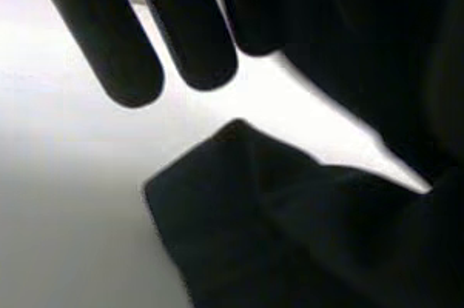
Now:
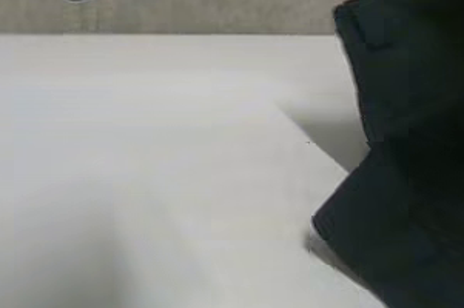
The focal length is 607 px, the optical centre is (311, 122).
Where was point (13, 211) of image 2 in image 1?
out of view
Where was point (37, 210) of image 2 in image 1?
out of view
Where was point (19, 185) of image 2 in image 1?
out of view
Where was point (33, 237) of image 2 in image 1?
out of view
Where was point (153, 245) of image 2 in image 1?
out of view
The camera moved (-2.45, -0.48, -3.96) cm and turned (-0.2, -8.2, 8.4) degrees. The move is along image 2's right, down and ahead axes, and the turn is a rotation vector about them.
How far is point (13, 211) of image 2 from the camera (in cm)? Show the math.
Match in image 1: out of view, so can't triangulate
Depth ≈ 28.9 cm
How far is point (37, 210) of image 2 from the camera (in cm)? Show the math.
Match in image 1: out of view, so can't triangulate
Depth ≈ 29.2 cm
